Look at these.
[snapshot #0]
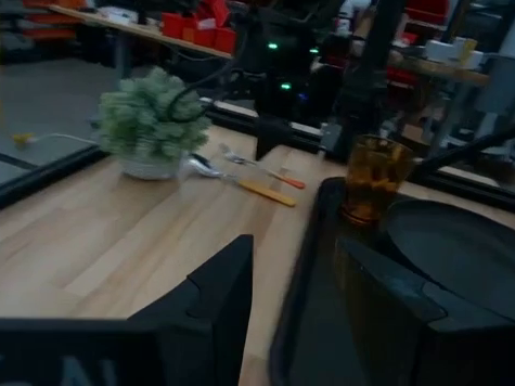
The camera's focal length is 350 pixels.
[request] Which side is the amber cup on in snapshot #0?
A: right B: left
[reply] A
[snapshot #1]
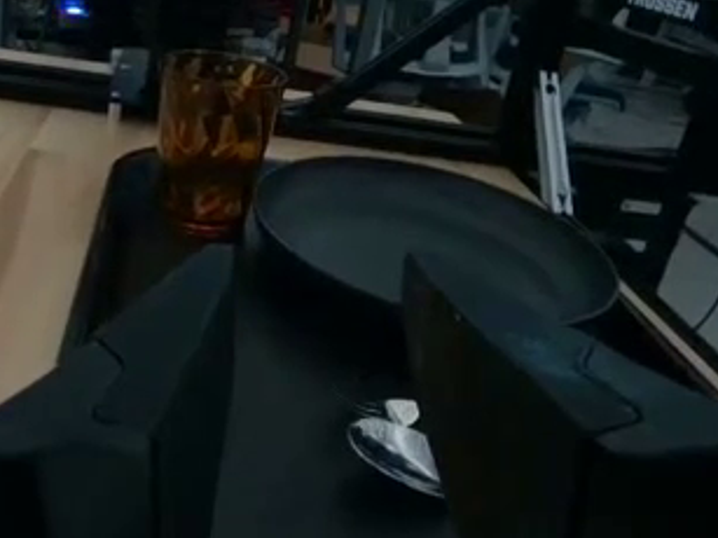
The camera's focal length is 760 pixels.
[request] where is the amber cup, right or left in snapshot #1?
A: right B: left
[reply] B
